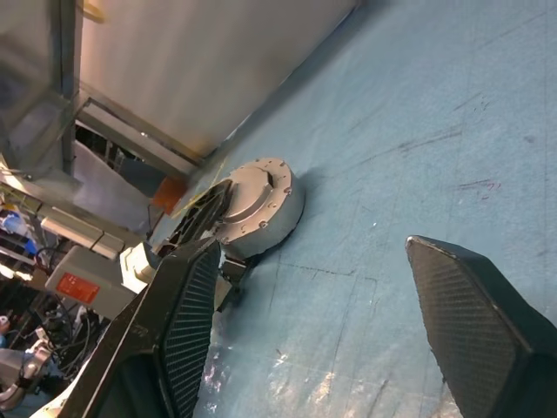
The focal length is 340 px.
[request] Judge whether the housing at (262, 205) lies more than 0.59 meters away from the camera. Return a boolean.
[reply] False
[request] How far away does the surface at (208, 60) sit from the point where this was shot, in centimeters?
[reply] It's roughly 75.7 centimeters from the lens.
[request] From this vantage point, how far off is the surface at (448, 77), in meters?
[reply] It's about 0.226 meters away.
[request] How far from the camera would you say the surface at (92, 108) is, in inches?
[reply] I'd estimate 38.9 inches.
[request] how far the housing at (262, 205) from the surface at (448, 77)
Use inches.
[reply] That's roughly 6.5 inches.
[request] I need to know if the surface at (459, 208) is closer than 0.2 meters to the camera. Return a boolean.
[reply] True
